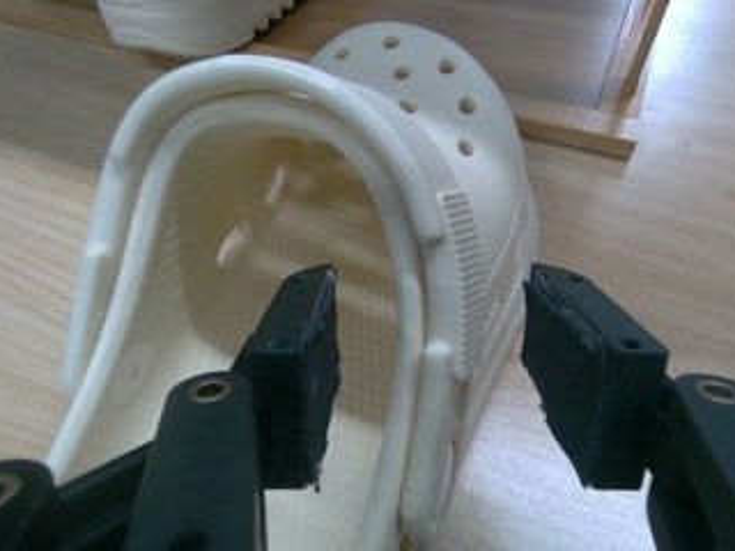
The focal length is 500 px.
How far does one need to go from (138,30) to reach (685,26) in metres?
0.321

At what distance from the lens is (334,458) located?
0.161m

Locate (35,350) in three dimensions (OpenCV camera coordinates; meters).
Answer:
(-0.126, 0.029, 0.195)

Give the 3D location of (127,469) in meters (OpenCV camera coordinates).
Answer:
(-0.030, 0.024, 0.064)

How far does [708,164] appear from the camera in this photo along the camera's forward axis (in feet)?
0.741

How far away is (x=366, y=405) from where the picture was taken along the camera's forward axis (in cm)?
17.1

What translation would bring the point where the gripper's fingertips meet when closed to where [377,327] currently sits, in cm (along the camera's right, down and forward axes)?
(-1.0, 1.3, 7.7)

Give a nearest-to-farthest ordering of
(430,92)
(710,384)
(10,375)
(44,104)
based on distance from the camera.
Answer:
1. (710,384)
2. (430,92)
3. (10,375)
4. (44,104)

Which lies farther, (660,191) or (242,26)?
(242,26)

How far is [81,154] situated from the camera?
0.870ft

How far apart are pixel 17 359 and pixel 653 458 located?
0.213 metres

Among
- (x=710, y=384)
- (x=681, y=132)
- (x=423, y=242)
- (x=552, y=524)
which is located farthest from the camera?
(x=681, y=132)

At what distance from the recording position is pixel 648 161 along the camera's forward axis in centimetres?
23.0

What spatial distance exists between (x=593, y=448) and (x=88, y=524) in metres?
0.068

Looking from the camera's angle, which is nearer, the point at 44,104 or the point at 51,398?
the point at 51,398

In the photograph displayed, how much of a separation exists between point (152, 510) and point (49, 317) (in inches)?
7.37

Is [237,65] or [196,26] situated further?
[196,26]

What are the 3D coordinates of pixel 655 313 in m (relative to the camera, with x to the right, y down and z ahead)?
(0.108, 0.014, 0.182)

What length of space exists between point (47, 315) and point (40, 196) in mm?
76

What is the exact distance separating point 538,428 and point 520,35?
23.9 centimetres

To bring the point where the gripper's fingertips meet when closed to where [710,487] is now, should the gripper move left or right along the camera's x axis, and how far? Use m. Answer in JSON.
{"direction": "right", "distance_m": 0.024}

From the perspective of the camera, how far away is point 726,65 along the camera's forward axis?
0.272 metres

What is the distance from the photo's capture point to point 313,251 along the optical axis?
0.212m

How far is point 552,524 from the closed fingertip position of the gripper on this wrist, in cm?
8.5

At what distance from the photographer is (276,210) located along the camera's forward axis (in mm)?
226

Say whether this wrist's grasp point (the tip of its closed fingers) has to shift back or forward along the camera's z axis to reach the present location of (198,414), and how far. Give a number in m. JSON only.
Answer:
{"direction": "back", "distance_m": 0.048}

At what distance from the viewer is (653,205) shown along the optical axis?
8.41 inches
